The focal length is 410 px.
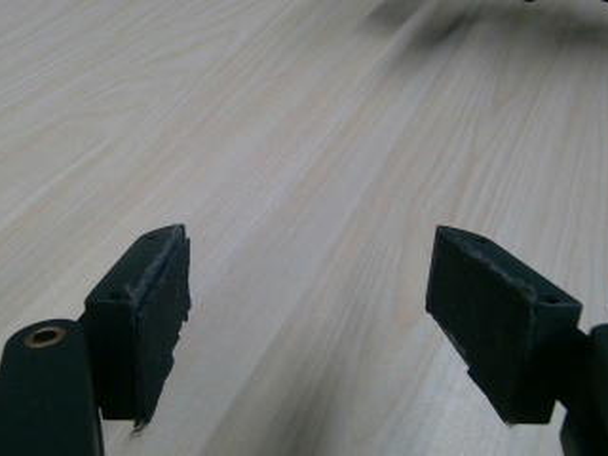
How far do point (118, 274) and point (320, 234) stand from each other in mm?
109

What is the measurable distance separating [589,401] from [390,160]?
0.153 m

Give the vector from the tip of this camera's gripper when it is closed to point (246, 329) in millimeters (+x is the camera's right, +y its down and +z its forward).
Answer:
(-22, 29, 32)

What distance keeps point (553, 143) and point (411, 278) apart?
0.127 meters

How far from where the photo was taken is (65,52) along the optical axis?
0.783 ft

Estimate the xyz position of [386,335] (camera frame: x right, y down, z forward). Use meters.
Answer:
(0.029, 0.039, 0.150)

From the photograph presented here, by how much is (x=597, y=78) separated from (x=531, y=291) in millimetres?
270

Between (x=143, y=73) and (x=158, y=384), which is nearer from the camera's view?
(x=158, y=384)

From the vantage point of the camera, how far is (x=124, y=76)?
22.9cm

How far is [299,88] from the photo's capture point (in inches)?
9.32

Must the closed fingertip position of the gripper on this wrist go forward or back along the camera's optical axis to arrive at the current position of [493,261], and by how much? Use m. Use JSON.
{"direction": "back", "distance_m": 0.030}

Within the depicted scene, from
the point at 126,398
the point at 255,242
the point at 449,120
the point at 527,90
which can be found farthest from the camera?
the point at 527,90

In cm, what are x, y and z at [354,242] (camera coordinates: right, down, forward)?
(2.1, 0.6, 17.4)

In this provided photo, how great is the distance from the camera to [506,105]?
0.246m

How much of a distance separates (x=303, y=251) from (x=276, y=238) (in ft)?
0.041

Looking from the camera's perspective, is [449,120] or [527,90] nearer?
[449,120]

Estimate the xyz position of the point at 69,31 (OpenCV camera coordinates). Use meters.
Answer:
(-0.151, -0.127, 0.253)

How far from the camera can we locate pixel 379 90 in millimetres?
243

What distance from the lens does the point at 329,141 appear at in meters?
0.212

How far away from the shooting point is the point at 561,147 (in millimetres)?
227

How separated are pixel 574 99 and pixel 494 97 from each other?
4.9cm

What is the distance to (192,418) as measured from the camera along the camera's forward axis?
12.6 centimetres

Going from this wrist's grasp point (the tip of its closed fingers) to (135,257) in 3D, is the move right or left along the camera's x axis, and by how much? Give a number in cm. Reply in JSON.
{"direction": "left", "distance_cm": 3.5}

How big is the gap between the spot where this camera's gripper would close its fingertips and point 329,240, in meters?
0.060

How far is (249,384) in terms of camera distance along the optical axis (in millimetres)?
134

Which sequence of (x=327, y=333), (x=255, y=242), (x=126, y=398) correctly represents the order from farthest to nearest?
(x=255, y=242) > (x=327, y=333) > (x=126, y=398)
